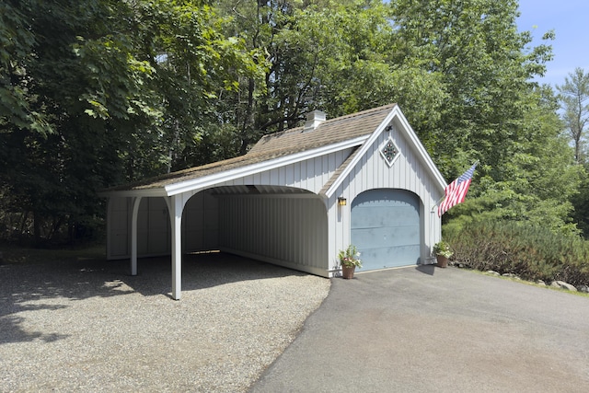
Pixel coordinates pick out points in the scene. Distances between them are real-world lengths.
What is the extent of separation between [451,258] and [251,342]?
848cm

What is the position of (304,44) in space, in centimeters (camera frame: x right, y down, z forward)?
(43, -674, 1655)

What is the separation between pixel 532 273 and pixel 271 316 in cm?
810

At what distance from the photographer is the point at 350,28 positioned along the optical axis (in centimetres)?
1720

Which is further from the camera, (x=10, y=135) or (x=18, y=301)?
(x=10, y=135)

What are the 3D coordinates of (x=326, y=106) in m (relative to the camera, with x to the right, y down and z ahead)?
(1.59, -4.51, 18.66)

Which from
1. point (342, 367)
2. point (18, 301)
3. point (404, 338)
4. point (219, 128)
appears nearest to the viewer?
point (342, 367)

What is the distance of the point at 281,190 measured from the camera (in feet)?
34.5

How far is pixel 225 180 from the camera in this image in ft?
25.2

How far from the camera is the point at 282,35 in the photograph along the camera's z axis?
1655cm

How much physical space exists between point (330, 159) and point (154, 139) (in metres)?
7.23

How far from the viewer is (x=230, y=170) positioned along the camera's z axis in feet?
25.3

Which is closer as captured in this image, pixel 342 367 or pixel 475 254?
pixel 342 367

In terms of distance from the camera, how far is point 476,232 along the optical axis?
39.1 ft

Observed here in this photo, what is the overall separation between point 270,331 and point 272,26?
674 inches

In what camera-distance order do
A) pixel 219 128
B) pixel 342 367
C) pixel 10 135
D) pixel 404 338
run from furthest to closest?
pixel 219 128, pixel 10 135, pixel 404 338, pixel 342 367

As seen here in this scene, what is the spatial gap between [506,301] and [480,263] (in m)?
3.75

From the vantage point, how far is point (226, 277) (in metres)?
9.48

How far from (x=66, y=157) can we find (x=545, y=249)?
1606cm

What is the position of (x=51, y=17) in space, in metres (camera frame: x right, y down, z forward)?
(-5.85, -4.31, 8.96)

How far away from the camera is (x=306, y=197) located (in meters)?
9.69

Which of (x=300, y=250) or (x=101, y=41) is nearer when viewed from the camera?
(x=101, y=41)

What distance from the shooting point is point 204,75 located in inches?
427
